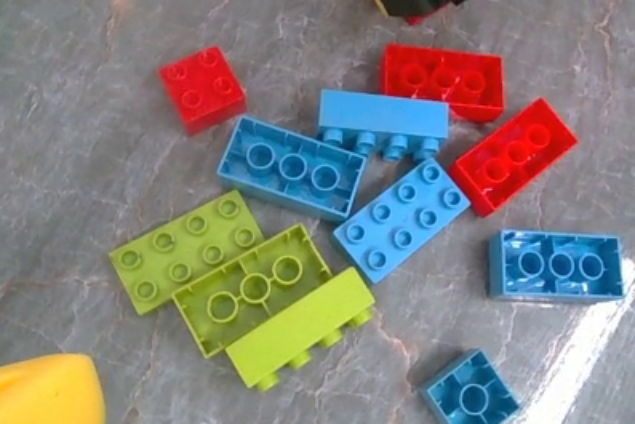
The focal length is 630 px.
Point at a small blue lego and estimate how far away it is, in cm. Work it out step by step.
Pixel: (472, 396)
Opposite edges: (439, 422), (500, 376)
Size in the image = √((500 - 439)² + (422 - 376)²) = 76 px
Actual size ≈ 3.5 cm
Depth = focal length × actual size / size in the image = 630 × 3.5 / 76 = 29.0 cm
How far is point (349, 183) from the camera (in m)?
0.31
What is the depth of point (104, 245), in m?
0.29
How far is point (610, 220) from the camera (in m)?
0.35
